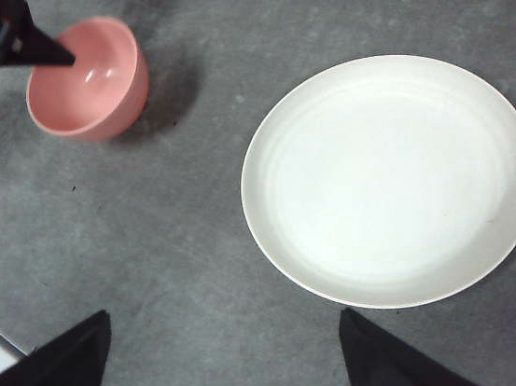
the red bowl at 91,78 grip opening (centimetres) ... 11.7
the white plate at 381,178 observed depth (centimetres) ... 32.6
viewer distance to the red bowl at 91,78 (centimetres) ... 44.2
